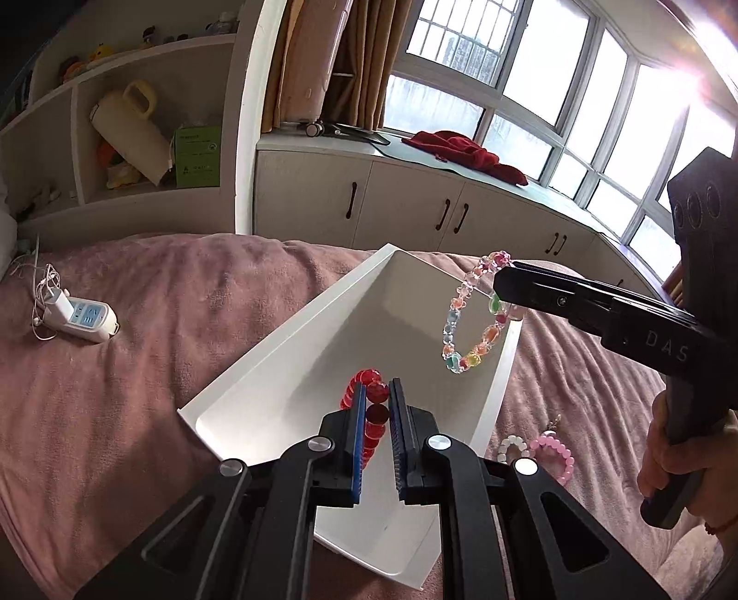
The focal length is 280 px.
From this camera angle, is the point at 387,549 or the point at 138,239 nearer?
the point at 387,549

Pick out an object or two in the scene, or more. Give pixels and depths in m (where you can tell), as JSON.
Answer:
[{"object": "red bead bracelet", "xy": [376, 423]}, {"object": "pink bracelet", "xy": [559, 450]}, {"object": "white rectangular tray", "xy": [286, 341], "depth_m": 0.213}]

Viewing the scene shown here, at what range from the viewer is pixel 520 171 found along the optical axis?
3.571 feet

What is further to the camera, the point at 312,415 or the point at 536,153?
the point at 536,153

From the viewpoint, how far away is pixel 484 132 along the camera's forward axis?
4.300ft

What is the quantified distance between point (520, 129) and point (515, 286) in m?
1.923

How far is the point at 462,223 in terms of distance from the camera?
1.031 meters

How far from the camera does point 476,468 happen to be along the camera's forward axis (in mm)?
67

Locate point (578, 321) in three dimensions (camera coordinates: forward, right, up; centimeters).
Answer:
(9.9, 9.0, -0.1)

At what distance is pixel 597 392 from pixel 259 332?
1.703ft

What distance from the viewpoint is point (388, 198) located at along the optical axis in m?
0.895

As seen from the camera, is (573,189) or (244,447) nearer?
(244,447)

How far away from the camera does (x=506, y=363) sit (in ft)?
0.783

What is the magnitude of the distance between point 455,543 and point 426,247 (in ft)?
3.643

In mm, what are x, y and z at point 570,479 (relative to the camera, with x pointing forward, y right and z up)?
(246, 249, -200)

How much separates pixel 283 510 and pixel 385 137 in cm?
132.4

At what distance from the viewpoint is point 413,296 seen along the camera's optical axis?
1.181 feet

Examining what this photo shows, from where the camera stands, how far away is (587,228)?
1193 millimetres
